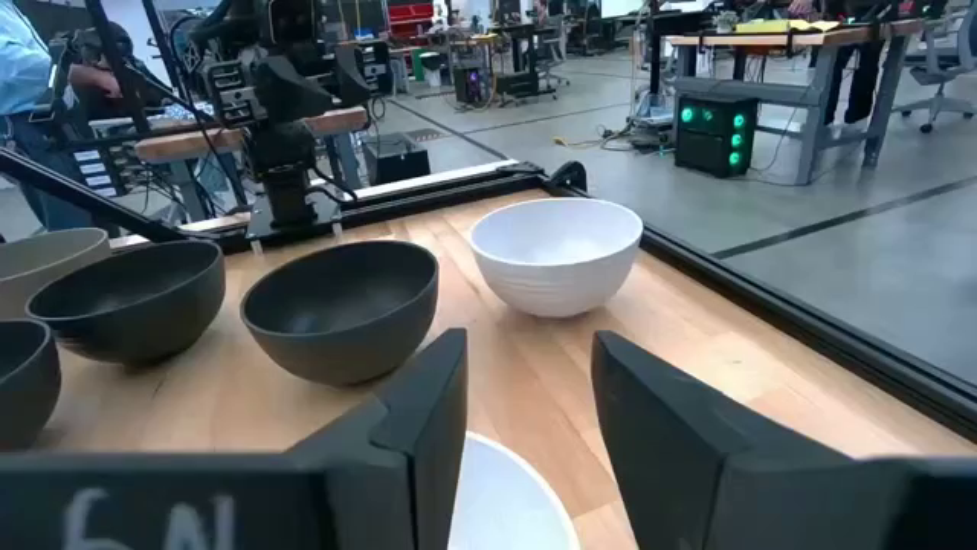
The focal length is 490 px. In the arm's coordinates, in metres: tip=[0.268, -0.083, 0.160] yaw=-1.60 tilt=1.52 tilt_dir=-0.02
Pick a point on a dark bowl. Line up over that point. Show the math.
Dark bowl: at (28, 375)
Where the gripper would land: below the picture
Error right in the picture ≈ -0.322 m
Error up in the picture ≈ 0.171 m
Picture right, in the arm's axes = (cos(yaw), sin(yaw)) = (cos(-1.60), sin(-1.60)) = (-0.029, -1.000)
Picture up, in the arm's axes = (-sin(yaw), cos(yaw)) = (1.000, -0.029)
Move = error right × picture right + error up × picture up = -0.322 × (-0.029, -1.000) + 0.171 × (1.000, -0.029) = (0.180, 0.317) m
Goal = tip + move = (0.268, -0.083) + (0.180, 0.317) = (0.448, 0.234) m
Length of the move = √(0.180² + 0.317²) = 0.365 m
Already lined up (within 0.02 m)? 0.365 ≥ 0.02, so no
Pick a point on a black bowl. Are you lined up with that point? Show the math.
Black bowl: at (338, 312)
Where the gripper would land: below the picture
Error right in the picture ≈ -0.155 m
Error up in the picture ≈ 0.284 m
Picture right, in the arm's axes = (cos(yaw), sin(yaw)) = (cos(-1.60), sin(-1.60)) = (-0.029, -1.000)
Picture up, in the arm's axes = (-sin(yaw), cos(yaw)) = (1.000, -0.029)
Move = error right × picture right + error up × picture up = -0.155 × (-0.029, -1.000) + 0.284 × (1.000, -0.029) = (0.288, 0.147) m
Goal = tip + move = (0.268, -0.083) + (0.288, 0.147) = (0.556, 0.064) m
Length of the move = √(0.288² + 0.147²) = 0.323 m
Lined up (within 0.02 m)? 0.323 ≥ 0.02, so no
